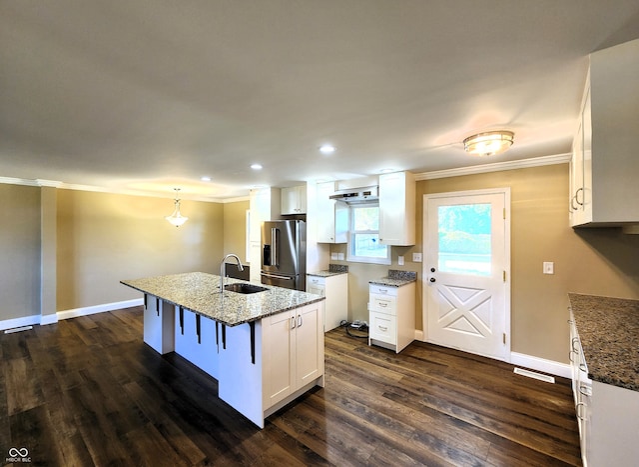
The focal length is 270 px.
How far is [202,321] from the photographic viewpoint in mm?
3018

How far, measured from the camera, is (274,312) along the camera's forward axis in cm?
218

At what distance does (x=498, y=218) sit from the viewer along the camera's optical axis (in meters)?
3.20

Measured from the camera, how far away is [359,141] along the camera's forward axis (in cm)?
242

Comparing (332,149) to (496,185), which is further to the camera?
(496,185)

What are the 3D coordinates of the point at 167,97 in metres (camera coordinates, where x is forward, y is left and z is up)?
(1.64, 0.92, 0.82)

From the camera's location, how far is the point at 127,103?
5.65ft

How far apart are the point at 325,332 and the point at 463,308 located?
1935mm

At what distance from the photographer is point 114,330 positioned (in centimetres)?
422

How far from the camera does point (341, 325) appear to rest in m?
4.39

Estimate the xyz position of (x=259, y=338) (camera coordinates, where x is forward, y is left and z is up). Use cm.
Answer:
(213, 48, -83)

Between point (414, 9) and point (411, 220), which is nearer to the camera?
point (414, 9)

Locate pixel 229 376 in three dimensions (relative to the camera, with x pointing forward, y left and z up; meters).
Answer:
(2.40, 0.80, -1.26)

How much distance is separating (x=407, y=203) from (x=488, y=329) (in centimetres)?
182

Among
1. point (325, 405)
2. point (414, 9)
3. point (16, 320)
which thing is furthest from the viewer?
point (16, 320)

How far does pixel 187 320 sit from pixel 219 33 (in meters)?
3.08

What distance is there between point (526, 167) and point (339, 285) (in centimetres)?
287

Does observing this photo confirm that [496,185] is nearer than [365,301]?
Yes

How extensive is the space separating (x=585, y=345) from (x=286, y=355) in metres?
1.99

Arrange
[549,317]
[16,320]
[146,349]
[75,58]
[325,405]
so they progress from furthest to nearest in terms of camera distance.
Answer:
1. [16,320]
2. [146,349]
3. [549,317]
4. [325,405]
5. [75,58]

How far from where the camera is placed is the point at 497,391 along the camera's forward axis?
2.61 meters

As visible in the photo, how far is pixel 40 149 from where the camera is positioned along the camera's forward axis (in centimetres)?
268

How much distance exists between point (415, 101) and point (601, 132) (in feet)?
2.98
